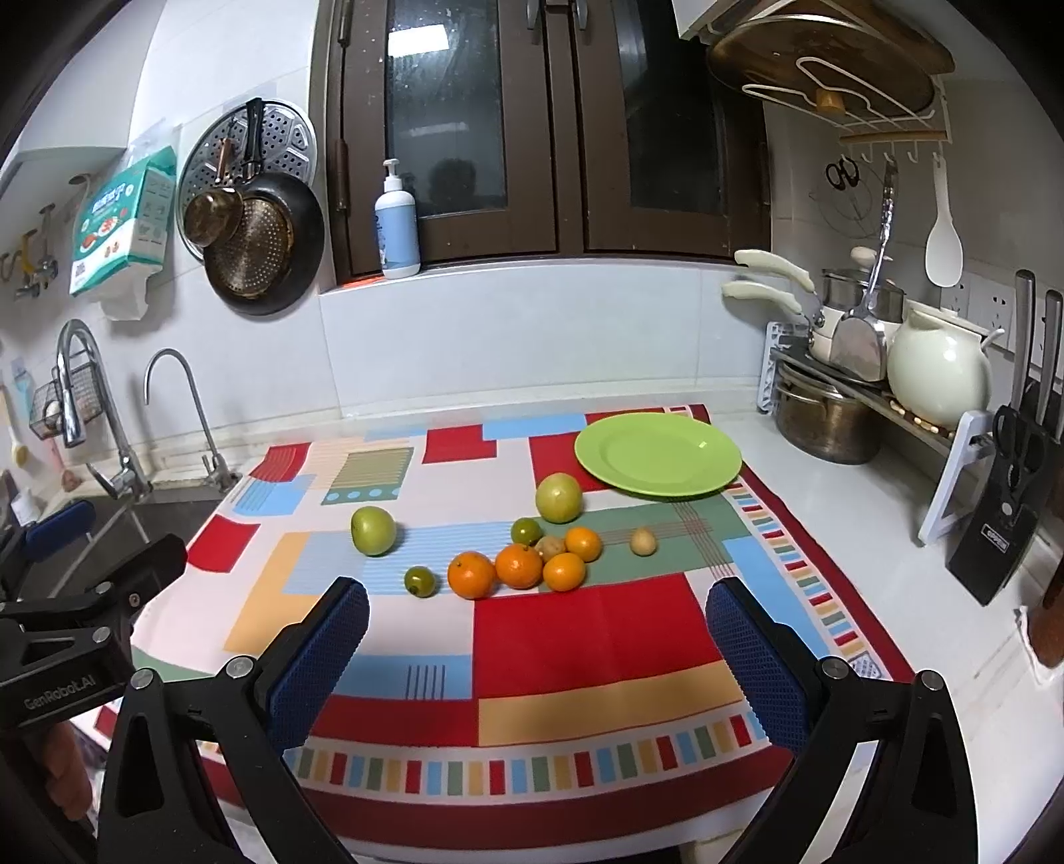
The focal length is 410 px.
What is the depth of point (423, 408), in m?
0.617
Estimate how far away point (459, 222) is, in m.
0.554
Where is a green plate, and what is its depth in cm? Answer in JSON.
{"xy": [644, 454], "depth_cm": 53.6}
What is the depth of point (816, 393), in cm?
47.1
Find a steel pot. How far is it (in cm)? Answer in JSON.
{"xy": [822, 421], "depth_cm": 48.4}
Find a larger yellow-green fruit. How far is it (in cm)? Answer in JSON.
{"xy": [559, 499], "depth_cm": 40.6}
